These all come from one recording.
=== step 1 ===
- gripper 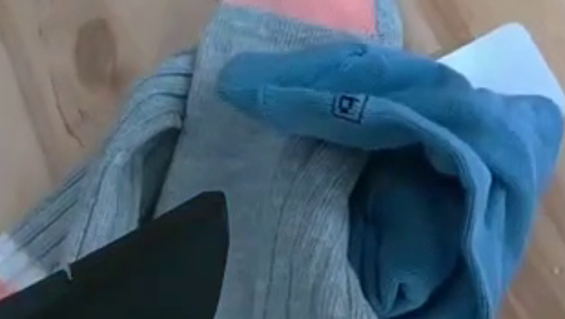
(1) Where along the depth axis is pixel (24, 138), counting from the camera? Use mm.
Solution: 228
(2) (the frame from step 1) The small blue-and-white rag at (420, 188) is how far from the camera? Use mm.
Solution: 154
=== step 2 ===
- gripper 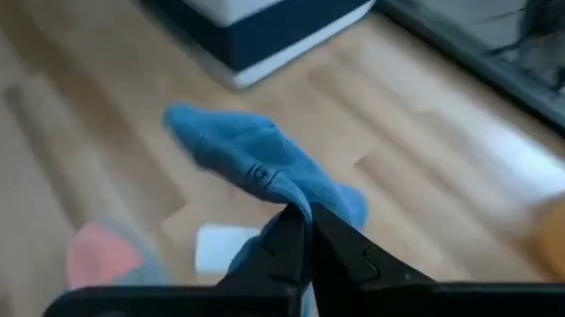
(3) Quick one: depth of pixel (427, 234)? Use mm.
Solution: 282
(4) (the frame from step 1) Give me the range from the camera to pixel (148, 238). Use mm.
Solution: 88
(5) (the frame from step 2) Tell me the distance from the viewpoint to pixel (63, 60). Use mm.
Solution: 357
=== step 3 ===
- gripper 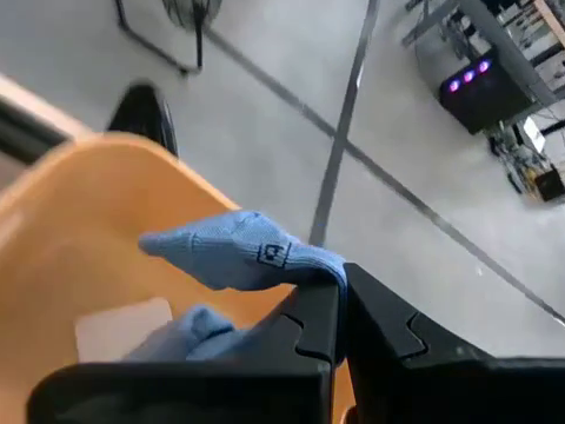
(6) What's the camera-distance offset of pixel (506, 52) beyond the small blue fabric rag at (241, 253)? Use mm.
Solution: 2204
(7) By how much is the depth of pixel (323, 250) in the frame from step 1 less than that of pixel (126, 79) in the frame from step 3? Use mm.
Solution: 1121
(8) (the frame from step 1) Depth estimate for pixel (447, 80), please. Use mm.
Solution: 158
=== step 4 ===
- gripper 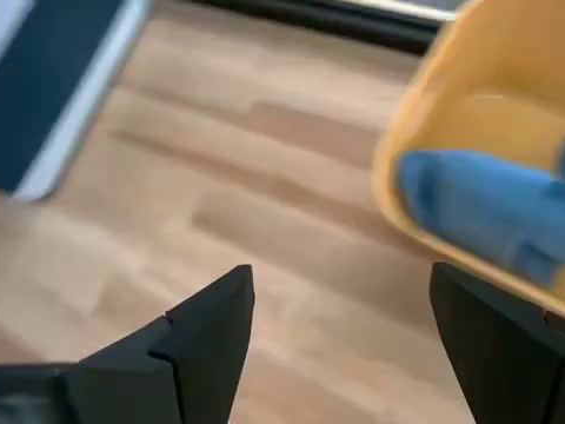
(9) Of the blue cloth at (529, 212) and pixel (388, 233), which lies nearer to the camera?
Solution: blue cloth at (529, 212)
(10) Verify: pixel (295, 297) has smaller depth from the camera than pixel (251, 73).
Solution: Yes.
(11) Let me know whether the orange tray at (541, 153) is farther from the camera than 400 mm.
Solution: No.
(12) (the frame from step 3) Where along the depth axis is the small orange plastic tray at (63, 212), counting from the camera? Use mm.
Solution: 197
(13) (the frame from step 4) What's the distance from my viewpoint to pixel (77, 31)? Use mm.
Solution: 318
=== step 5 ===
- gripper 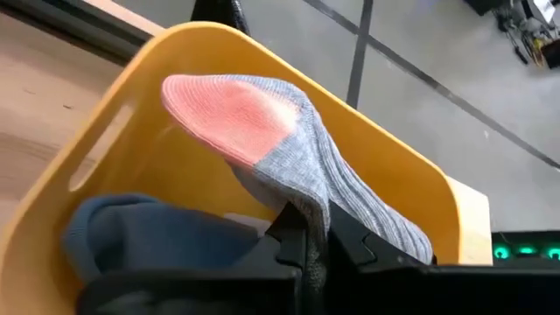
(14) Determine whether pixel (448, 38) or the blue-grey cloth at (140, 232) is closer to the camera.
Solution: blue-grey cloth at (140, 232)
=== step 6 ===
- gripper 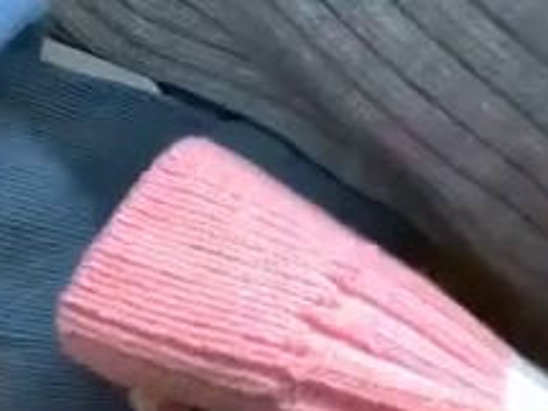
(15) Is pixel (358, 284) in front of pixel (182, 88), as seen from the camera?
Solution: Yes.
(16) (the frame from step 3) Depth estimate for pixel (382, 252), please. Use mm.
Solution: 1692
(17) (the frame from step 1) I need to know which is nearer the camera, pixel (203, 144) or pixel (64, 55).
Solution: pixel (203, 144)
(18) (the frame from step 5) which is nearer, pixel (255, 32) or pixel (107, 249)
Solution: pixel (107, 249)
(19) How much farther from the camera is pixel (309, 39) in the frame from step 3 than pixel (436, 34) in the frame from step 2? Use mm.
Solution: 1637
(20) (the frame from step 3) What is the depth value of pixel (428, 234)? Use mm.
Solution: 1978
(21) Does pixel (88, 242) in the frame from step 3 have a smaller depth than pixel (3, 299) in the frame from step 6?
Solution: No.
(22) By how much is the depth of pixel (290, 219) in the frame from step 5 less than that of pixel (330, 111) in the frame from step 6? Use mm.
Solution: 21
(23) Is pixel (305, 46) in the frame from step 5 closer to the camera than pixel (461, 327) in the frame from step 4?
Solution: No.
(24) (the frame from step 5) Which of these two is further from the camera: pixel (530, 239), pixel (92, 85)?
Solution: pixel (530, 239)
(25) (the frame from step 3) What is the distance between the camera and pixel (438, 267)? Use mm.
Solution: 1912
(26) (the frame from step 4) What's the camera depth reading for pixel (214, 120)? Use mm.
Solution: 315
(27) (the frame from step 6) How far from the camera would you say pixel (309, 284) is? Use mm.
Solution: 81
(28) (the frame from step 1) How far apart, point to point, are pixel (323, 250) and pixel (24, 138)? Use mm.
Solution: 125
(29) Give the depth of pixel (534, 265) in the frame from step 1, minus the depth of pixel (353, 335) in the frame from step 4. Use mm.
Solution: -75
